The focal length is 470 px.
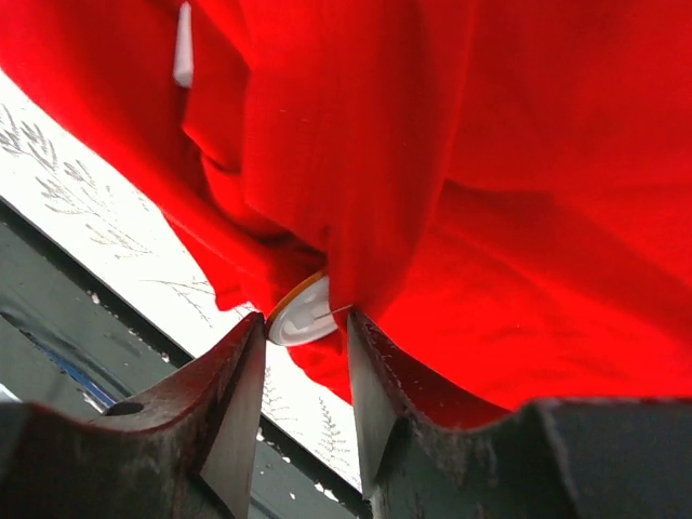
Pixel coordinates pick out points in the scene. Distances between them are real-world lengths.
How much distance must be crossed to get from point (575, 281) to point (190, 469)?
14.3 cm

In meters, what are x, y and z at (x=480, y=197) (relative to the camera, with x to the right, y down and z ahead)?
(0.045, -0.021, 0.162)

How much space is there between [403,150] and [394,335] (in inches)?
3.42

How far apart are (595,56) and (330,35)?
0.076 meters

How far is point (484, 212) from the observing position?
16.3 centimetres

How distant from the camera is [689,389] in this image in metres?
0.170

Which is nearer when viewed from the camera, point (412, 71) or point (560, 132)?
point (412, 71)

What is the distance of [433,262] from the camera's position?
17.5cm

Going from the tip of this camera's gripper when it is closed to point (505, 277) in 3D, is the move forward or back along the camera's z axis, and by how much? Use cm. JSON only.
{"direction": "forward", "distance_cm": 2.2}

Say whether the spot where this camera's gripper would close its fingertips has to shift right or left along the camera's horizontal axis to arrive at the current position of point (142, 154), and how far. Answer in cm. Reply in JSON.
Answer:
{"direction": "left", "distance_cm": 5.2}

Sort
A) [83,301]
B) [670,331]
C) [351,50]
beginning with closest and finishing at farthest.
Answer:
[351,50]
[670,331]
[83,301]

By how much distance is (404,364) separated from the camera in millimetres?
99

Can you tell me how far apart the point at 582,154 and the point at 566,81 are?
2.2 centimetres

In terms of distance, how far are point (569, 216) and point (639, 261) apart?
2.6 cm

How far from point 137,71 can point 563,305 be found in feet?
0.540

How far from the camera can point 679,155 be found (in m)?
0.139

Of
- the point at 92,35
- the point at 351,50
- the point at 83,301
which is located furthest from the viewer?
the point at 83,301

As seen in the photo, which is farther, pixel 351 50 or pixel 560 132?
pixel 560 132

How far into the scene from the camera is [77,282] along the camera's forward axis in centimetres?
23.9

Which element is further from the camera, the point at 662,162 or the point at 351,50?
the point at 662,162

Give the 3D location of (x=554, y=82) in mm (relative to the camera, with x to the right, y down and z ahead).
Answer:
(60, -51, 140)

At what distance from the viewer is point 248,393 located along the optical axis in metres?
0.108

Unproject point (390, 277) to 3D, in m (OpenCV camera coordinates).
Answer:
(0.012, 0.005, 0.135)

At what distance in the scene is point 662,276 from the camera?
0.158 m

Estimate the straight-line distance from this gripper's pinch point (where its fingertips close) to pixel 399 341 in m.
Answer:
0.056

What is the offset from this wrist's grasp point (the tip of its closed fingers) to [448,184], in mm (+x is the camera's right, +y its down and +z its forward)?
(47, -45, 13)

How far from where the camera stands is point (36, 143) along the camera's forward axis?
211 millimetres
